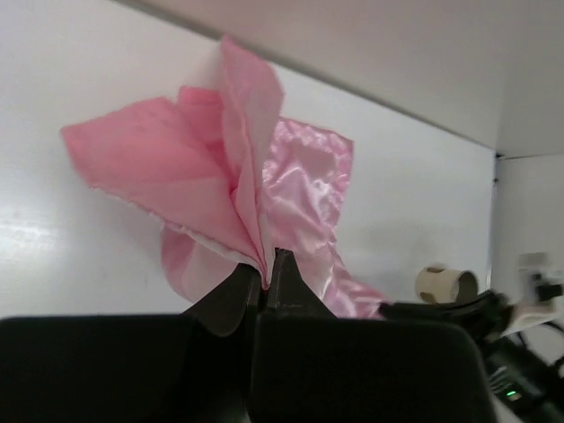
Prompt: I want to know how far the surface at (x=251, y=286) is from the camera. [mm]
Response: 100 millimeters

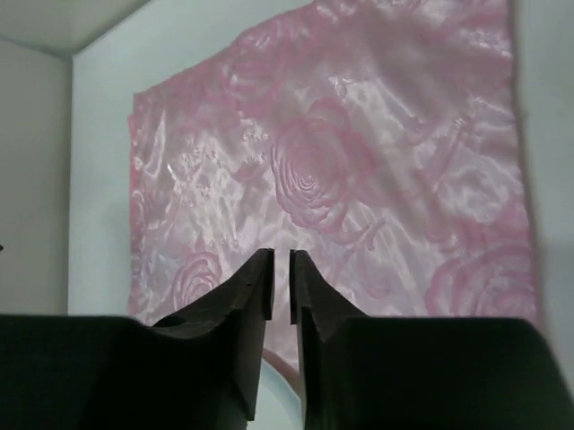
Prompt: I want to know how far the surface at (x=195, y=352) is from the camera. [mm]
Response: 48 millimeters

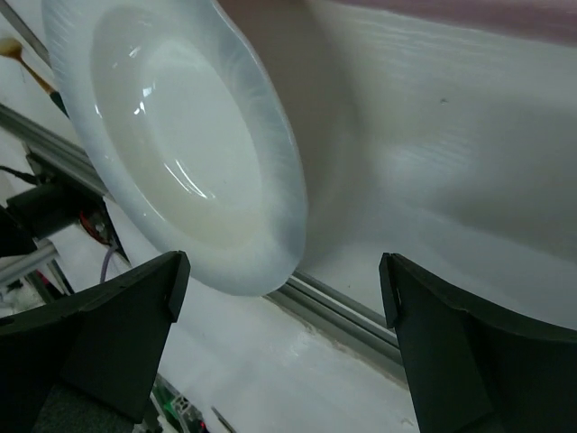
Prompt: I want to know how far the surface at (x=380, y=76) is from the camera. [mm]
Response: 143 millimeters

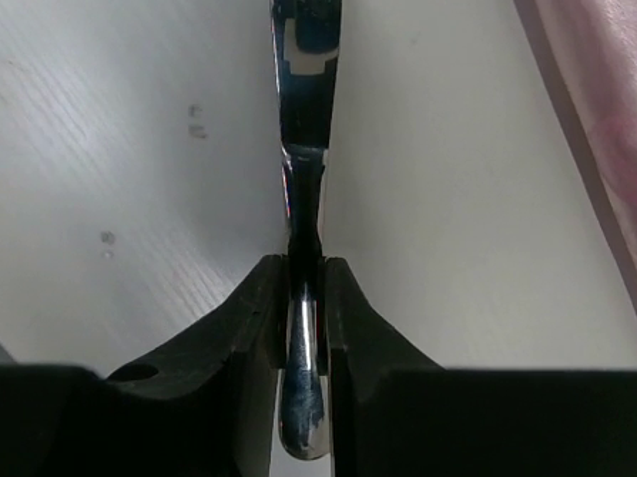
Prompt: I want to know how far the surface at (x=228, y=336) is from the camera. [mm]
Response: 92 millimeters

